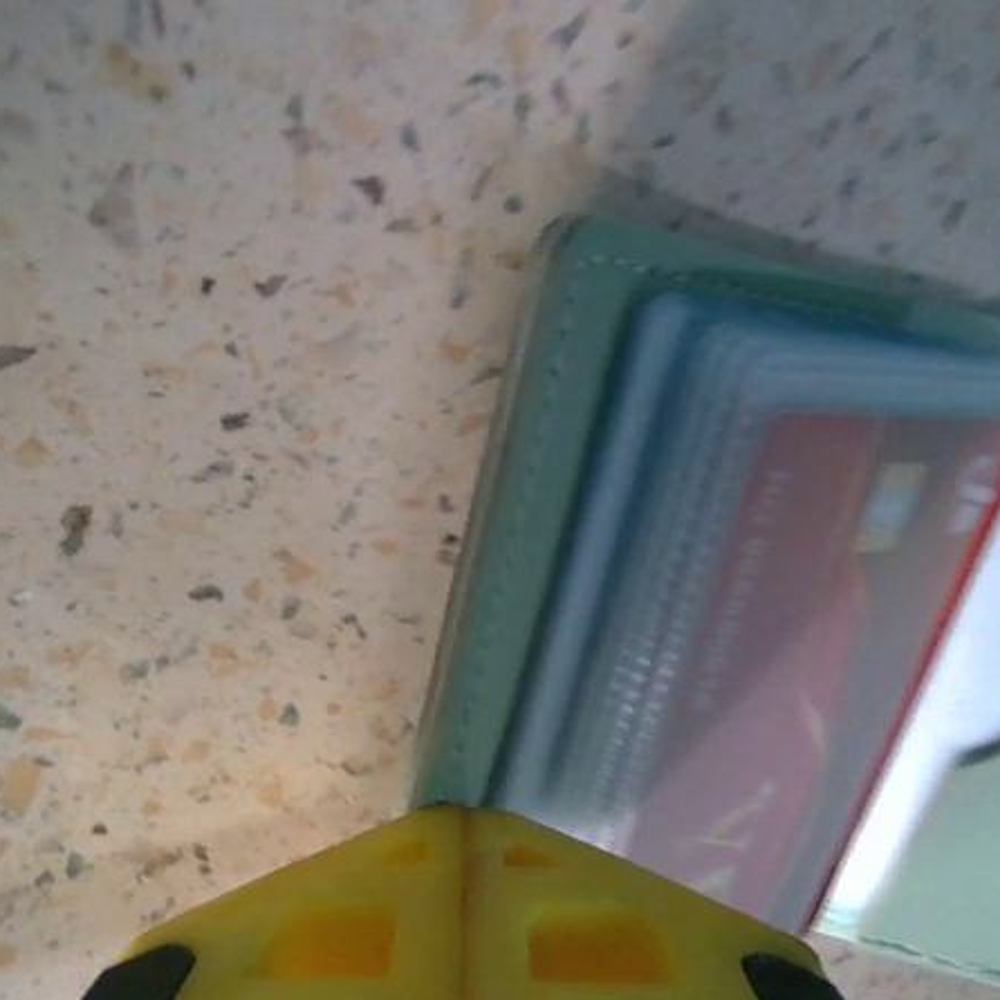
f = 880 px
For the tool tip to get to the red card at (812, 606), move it 4.0 centimetres right, 2.0 centimetres up and 2.0 centimetres forward.
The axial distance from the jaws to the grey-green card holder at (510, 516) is 1.0 centimetres.
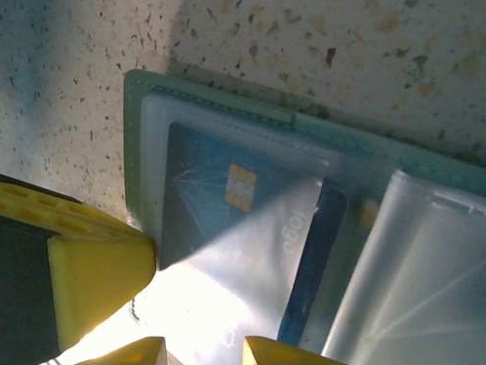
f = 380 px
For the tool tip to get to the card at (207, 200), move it 0.1 centimetres right, 2.9 centimetres up and 2.9 centimetres forward.
